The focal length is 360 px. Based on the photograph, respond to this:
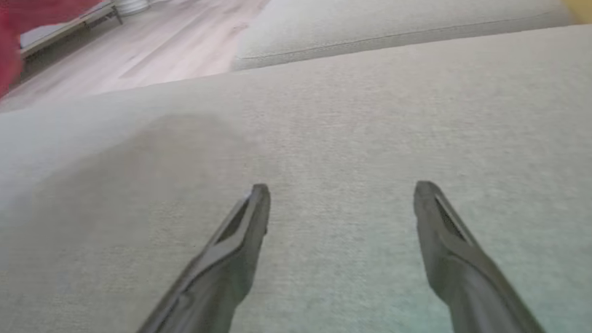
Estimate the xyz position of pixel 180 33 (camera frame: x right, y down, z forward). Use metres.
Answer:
(-0.685, -0.802, 2.231)

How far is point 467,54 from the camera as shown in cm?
31.2

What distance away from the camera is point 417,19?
531 millimetres

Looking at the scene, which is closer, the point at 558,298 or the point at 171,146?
the point at 558,298

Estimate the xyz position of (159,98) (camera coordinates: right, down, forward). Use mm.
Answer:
(-140, -71, 390)

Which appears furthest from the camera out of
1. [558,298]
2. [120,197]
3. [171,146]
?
[171,146]

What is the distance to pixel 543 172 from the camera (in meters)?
0.18

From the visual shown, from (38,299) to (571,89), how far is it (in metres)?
0.35

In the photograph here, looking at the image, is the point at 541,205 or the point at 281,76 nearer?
the point at 541,205

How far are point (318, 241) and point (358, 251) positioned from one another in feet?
0.07

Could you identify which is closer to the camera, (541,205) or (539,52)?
(541,205)

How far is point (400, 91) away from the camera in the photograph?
0.28m

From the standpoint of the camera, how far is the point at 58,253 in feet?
0.73

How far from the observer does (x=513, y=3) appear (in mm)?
497

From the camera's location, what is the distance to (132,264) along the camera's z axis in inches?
7.90

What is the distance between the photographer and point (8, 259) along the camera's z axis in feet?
0.76

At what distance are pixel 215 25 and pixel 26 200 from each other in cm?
208.4

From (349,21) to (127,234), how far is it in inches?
18.96

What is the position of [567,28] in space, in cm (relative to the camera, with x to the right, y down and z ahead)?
(27.5, -14.0, 33.0)

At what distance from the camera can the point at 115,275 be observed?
0.650 feet

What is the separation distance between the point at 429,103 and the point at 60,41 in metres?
3.33

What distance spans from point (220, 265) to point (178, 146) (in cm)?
22.0

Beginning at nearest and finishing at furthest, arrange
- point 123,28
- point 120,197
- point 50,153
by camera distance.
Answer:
point 120,197 → point 50,153 → point 123,28
